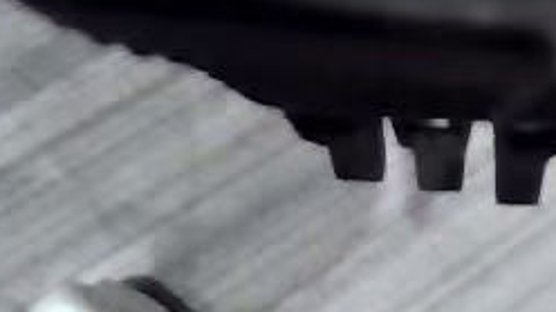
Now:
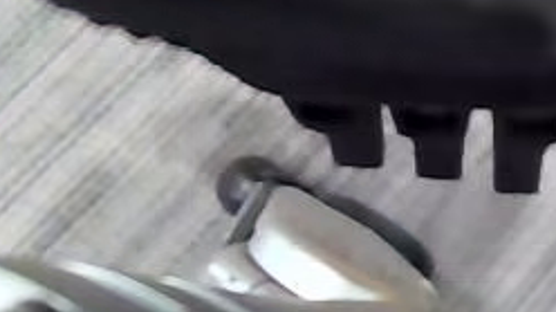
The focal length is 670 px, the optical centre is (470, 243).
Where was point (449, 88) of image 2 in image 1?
on the gripper
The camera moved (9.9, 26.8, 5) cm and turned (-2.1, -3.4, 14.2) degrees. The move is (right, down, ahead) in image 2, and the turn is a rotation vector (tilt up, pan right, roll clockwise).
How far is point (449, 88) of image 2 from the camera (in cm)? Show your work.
Same point in image 1: it moves with the camera, so can't triangulate
Estimated depth ≈ 6.7 cm
